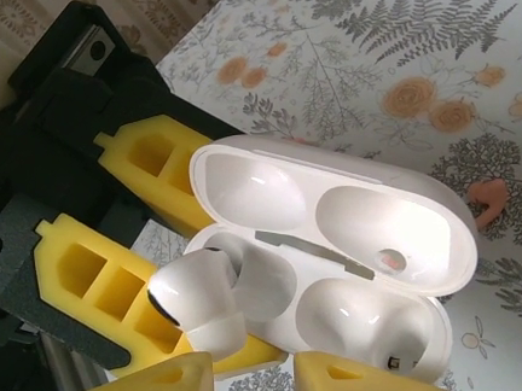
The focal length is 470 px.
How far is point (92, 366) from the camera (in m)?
0.394
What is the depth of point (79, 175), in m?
0.137
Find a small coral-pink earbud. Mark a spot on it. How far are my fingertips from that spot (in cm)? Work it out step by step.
Where the fingertips would meet: pixel (257, 372), depth ≈ 9.3 cm
Small coral-pink earbud: pixel (492, 199), depth ≈ 27.6 cm
Ahead = object depth - fingertip depth = 27.6 - 9.3 = 18.3 cm
Right of the fingertips ≈ 14.1 cm
Down from the fingertips ≈ -3.1 cm
Straight-line distance = sqrt(ahead^2 + right^2 + down^2) = sqrt(18.3^2 + 14.1^2 + (-3.1)^2) = 23.3 cm
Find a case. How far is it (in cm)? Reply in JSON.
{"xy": [344, 204], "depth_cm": 9.7}
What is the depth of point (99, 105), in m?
0.131
